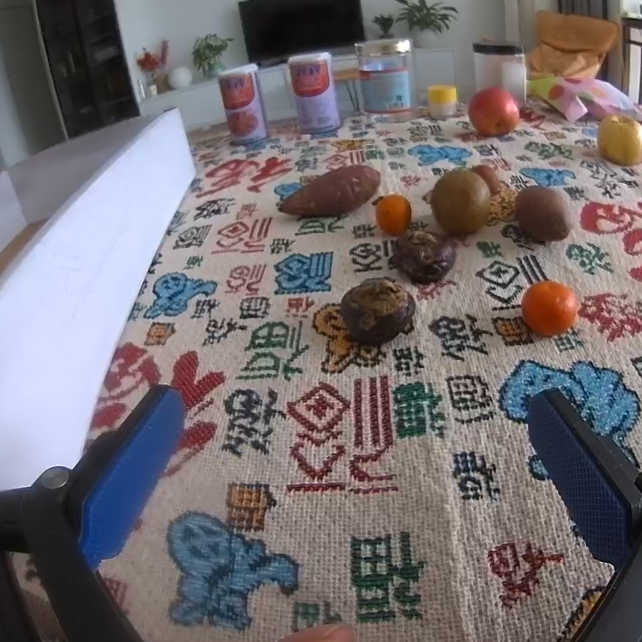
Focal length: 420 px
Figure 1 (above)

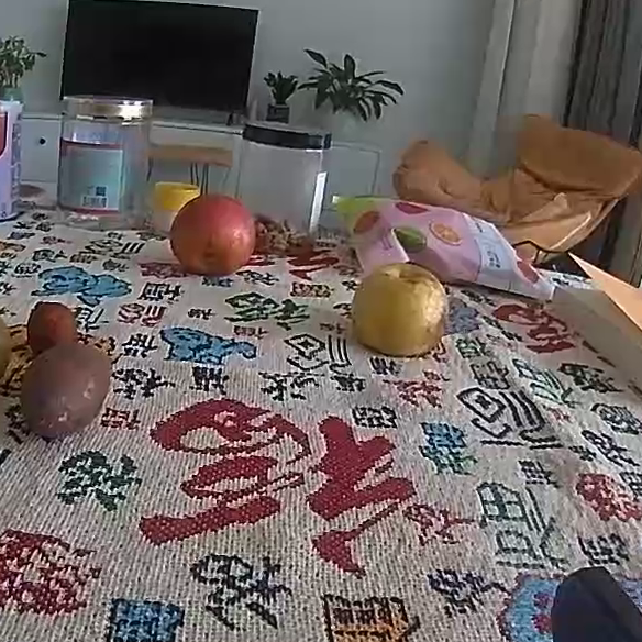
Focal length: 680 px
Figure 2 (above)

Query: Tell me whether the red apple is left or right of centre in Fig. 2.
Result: left
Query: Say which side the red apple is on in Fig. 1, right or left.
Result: right
